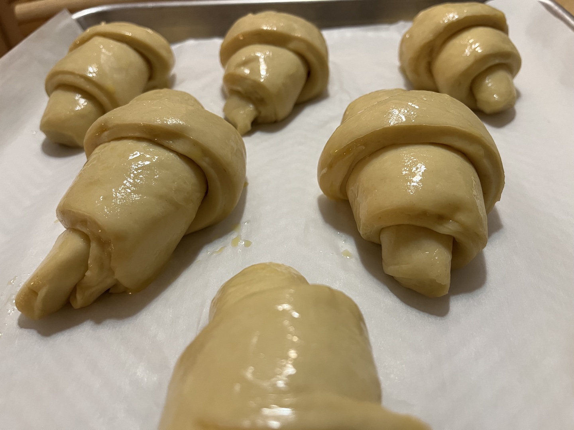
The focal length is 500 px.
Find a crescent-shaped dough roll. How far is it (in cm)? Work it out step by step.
Position in the image: (138, 199)
Edge pixels: (33, 316), (212, 113)
Apparent size = sqrt((212 - 33)^2 + (316 - 113)^2) = 271 px
Physical size ≈ 9.5 cm
Depth = focal length * physical size / apparent size = 500 * 9.5 / 271 = 17.5 cm
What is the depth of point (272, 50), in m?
0.25
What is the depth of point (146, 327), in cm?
17.3
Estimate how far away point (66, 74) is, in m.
0.23
